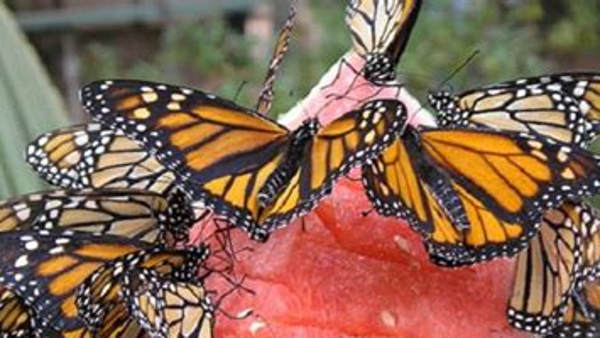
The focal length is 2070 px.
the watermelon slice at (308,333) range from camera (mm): 639
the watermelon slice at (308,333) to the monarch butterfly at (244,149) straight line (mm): 78
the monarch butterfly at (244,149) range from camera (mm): 585
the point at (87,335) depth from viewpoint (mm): 588
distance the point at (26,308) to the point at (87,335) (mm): 26
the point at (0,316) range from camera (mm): 610
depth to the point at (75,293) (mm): 583
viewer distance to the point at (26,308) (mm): 604
